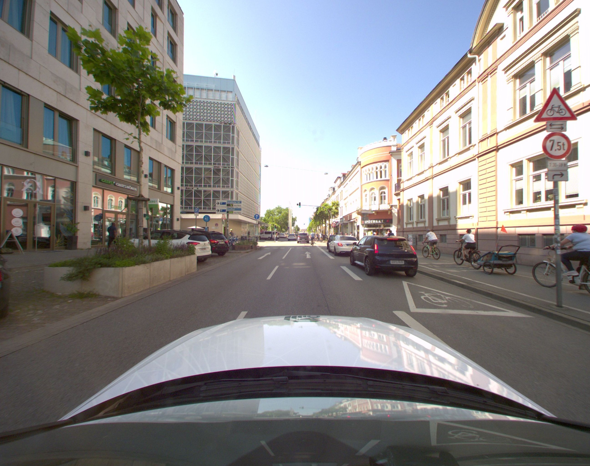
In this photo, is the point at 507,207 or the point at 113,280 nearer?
the point at 113,280

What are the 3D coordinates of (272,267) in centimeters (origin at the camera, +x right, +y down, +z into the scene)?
(-118, 159, 988)

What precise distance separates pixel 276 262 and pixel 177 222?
1712 cm

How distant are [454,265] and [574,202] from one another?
448cm

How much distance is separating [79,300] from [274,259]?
27.9 ft

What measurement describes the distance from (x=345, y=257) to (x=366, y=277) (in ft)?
21.4

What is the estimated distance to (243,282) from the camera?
7011 mm

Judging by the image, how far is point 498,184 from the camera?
11.5 meters

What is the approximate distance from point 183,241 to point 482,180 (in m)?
16.2

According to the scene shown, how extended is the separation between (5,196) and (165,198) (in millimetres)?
11584

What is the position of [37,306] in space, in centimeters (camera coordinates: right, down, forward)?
(-540, 153, 455)

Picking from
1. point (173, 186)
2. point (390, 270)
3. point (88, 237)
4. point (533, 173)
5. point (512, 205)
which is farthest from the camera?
point (173, 186)

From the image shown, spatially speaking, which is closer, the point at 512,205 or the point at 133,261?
the point at 133,261

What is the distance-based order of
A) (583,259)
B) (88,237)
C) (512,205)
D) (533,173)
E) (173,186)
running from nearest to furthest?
(583,259), (533,173), (512,205), (88,237), (173,186)

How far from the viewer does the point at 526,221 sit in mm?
10026

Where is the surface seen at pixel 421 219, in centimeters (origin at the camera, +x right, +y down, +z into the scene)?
(1042, -100, 1877)

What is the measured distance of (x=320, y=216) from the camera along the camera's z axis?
51075 mm

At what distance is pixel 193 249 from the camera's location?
29.9ft

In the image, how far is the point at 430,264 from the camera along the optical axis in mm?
10628

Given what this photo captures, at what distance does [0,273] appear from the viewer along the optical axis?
373cm

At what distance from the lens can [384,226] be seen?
34782 millimetres

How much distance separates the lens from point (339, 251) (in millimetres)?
14672

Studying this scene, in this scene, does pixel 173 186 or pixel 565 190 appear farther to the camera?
pixel 173 186
